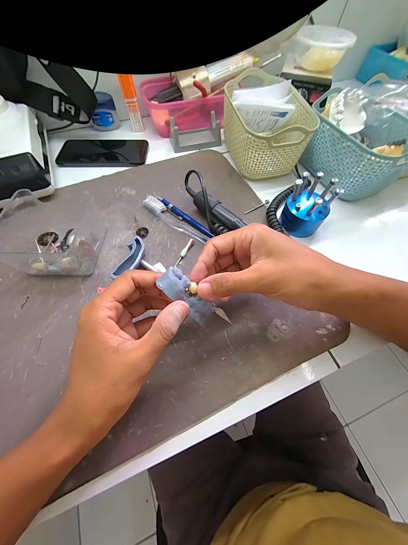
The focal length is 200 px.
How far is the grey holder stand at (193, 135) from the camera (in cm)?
39.2
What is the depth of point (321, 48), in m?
0.352
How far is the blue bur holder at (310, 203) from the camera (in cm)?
28.2
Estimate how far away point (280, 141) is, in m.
0.307
